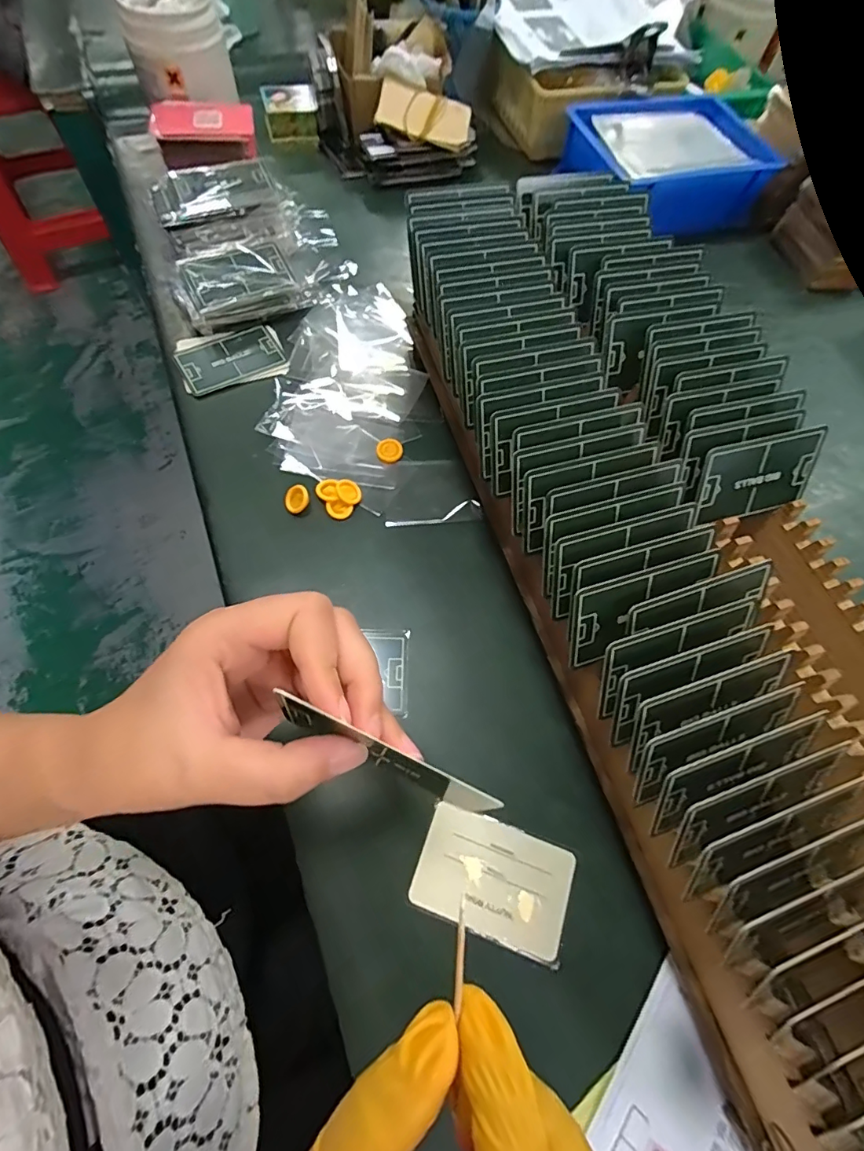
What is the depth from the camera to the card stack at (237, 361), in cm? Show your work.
Edges: (179, 372), (281, 343)
Actual size across the line of sight ~ 9.1 cm
Size in pixels = sqrt((281 - 179)**2 + (372 - 343)**2) = 106 px
Focal length ~ 490 px
Distance = focal length * actual size / size in pixels = 490 * 9.1 / 106 = 42.1 cm
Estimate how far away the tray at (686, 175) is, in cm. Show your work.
Edges: (559, 163), (786, 164)
Actual size across the line of sight ~ 24.8 cm
Size in pixels = sqrt((786 - 559)**2 + (164 - 163)**2) = 227 px
Distance = focal length * actual size / size in pixels = 490 * 24.8 / 227 = 53.5 cm
